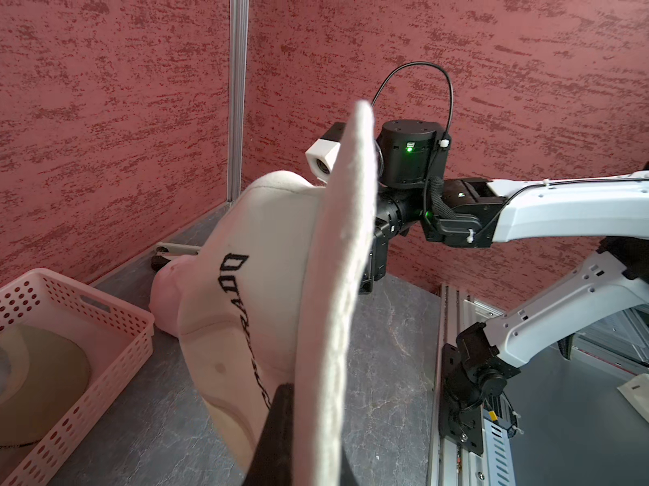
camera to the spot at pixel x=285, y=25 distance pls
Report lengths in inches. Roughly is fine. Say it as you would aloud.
Twenty-six inches.
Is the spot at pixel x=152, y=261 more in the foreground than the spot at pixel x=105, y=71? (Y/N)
N.
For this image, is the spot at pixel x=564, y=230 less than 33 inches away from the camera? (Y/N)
Y.
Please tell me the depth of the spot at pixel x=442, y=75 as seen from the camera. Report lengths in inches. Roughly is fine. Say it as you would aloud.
Twenty-four inches.
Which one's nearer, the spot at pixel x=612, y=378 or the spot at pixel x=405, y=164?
The spot at pixel x=405, y=164.
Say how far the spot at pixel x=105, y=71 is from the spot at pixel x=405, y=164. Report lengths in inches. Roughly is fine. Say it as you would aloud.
Twenty-one inches.
